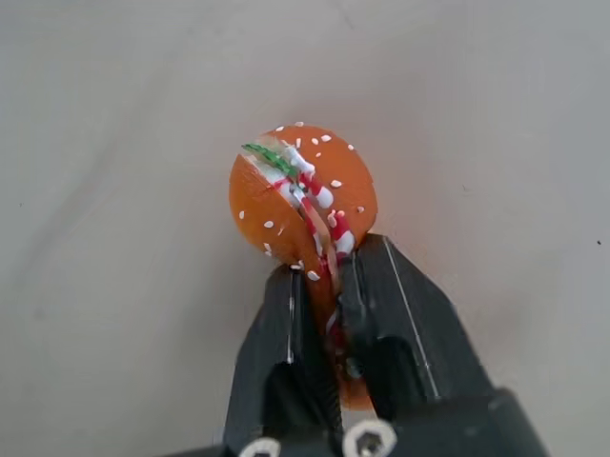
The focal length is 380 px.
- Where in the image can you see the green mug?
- Not in frame.
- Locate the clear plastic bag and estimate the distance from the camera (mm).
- Not in the image.
